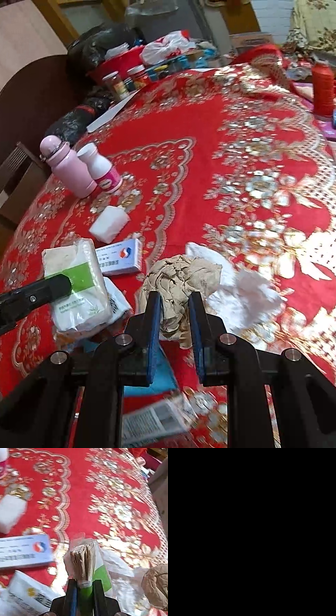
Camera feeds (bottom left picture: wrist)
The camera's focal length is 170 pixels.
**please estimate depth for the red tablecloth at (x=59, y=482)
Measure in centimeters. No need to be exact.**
36 cm.

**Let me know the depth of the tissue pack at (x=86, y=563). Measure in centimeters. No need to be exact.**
11 cm.

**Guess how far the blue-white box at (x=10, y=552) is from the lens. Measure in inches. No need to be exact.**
8 in.

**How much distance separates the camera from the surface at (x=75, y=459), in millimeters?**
440 mm.

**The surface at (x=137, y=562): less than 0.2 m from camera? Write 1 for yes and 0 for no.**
0

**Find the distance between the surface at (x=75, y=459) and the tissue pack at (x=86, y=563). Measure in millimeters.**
401 mm.

